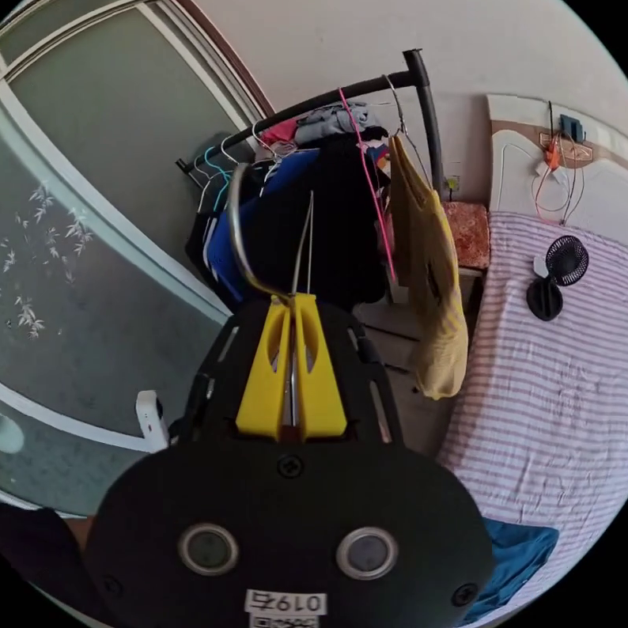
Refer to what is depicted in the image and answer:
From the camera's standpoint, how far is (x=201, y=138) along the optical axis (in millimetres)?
675

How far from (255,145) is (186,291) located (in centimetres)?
78.9

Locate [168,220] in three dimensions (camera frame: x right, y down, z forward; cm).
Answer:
(-56.8, -36.1, 69.4)

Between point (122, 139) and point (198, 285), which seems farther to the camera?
point (198, 285)

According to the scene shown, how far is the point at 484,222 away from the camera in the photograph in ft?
2.417

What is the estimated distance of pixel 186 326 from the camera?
35.24 inches

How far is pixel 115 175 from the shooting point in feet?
1.513

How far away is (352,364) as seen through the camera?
8.0 centimetres

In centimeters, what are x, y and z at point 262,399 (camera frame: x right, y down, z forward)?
(-1.6, 2.8, 6.7)

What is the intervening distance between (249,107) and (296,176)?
0.806 m

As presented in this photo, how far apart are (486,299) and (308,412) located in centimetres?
87.0

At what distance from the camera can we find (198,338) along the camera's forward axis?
969mm

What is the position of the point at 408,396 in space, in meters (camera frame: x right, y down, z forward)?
(0.498, 0.434, 1.072)

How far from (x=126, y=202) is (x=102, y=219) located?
10.6 cm

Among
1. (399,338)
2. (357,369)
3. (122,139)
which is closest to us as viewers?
(357,369)

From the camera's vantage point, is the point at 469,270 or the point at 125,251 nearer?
the point at 125,251

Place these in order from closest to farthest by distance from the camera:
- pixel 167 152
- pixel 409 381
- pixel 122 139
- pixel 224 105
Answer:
pixel 122 139 < pixel 167 152 < pixel 224 105 < pixel 409 381

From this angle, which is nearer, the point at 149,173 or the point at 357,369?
the point at 357,369

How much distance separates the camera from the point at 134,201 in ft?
1.821

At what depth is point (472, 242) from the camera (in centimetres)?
73.7

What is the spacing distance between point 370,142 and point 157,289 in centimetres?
102.9

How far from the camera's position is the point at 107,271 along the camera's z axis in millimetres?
559

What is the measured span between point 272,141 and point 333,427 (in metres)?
1.050
